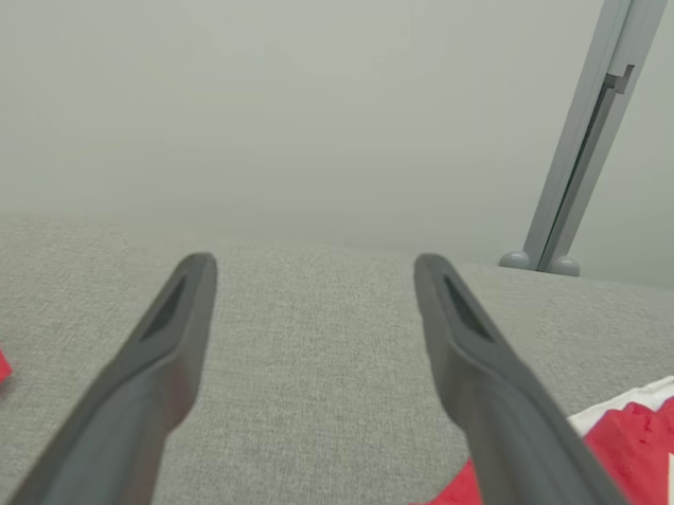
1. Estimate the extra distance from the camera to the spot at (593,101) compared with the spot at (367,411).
Around 35.9 cm
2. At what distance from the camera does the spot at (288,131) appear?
Around 65.5 cm
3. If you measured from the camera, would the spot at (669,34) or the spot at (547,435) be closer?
The spot at (547,435)
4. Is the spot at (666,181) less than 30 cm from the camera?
No
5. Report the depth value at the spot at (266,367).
Around 27.6 cm
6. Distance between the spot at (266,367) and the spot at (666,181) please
Around 61.3 cm
